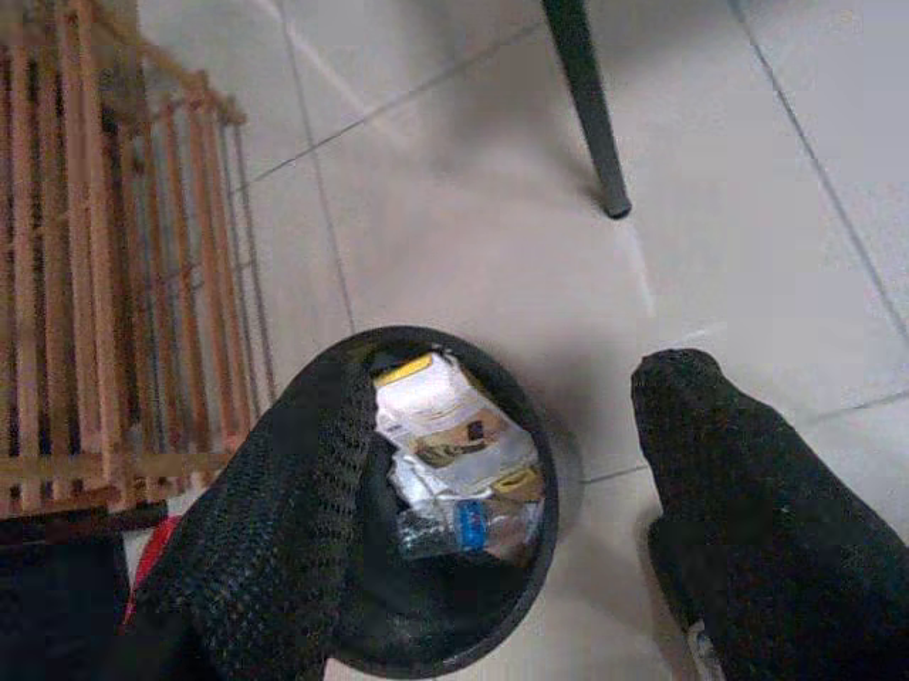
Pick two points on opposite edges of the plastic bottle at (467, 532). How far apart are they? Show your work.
Physical size ~ 4.6 cm
Edges: (467, 551), (469, 500)
Apparent size = sqrt((469 - 467)**2 + (551 - 500)**2) = 51 px
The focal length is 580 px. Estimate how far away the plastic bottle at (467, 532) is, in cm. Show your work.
Distance = focal length * physical size / apparent size = 580 * 4.6 / 51 = 52.3 cm
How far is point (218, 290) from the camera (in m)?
0.73
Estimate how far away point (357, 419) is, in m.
0.09
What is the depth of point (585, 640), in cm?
57.0
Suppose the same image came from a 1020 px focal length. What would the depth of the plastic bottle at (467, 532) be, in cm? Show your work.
Distance = focal length * physical size / apparent size = 1020 * 4.6 / 51 = 92.0 cm
